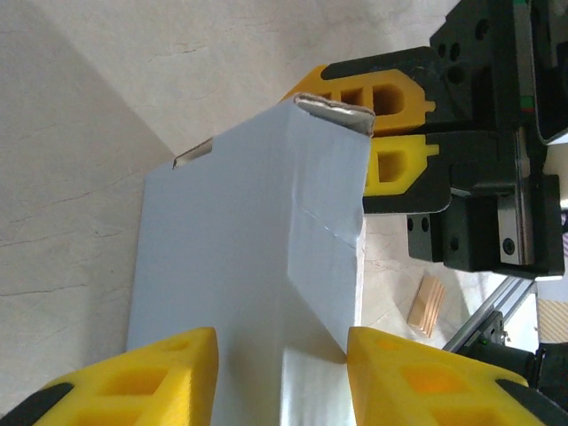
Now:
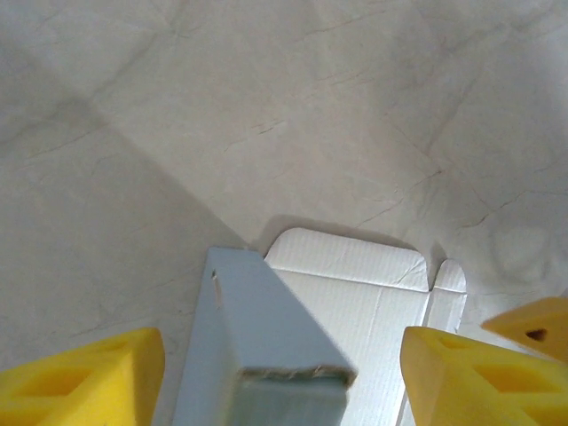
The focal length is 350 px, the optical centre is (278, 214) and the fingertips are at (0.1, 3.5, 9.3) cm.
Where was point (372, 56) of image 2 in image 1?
[276, 11]
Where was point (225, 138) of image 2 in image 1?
[150, 48]
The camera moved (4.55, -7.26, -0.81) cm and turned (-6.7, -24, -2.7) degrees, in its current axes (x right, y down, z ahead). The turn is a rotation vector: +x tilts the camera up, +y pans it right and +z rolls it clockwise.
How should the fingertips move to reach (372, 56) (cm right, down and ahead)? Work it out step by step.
Match in image 1: (276, 11)
Lens distortion: small
Without the rotation = (276, 11) rotated by (6.7, 24, 2.7) degrees = (452, -70)
Disparity in y = -70 − 56 = -126 px
Pixels from centre = -70 − 214 = -284 px
Depth = (focal length × move down − pixels from centre × move ahead) ÷ disparity = (350 × (-7.26) − (-284) × (-0.81)) ÷ (-126) = (-2541 − 230.04) ÷ (-126) = -2771.04 ÷ (-126) = 22.0 cm
Right of the camera = (x − centre x) × depth ÷ focal length = (372 − 278) × 22.0 ÷ 350 = 5.9 cm
Down from the camera = (y − centre y) × depth ÷ focal length = (56 − 214) × 22.0 ÷ 350 = -9.9 cm
From the fingertips = (right, down, depth) − fingertips = (5.9, -9.9, 22.0) − (0.1, 3.5, 9.3) = (5.8, -13.4, 12.7) cm
Between the fingers? no
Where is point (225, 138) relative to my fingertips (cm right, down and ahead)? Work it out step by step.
Match in image 1: (150, 48)
Lens distortion: small
Without the rotation = (150, 48) rotated by (6.7, 24, 2.7) degrees = (308, 3)
Disparity in y = 3 − 138 = -135 px
Pixels from centre = 3 − 214 = -211 px
Depth = (focal length × move down − pixels from centre × move ahead) ÷ disparity = (350 × (-7.26) − (-211) × (-0.81)) ÷ (-135) = (-2541 − 170.91) ÷ (-135) = -2711.91 ÷ (-135) = 20.1 cm
Right of the camera = (x − centre x) × depth ÷ focal length = (225 − 278) × 20.1 ÷ 350 = -3.0 cm
Down from the camera = (y − centre y) × depth ÷ focal length = (138 − 214) × 20.1 ÷ 350 = -4.4 cm
From the fingertips = (right, down, depth) − fingertips = (-3.0, -4.4, 20.1) − (0.1, 3.5, 9.3) = (-3.1, -7.9, 10.8) cm
Between the fingers? no
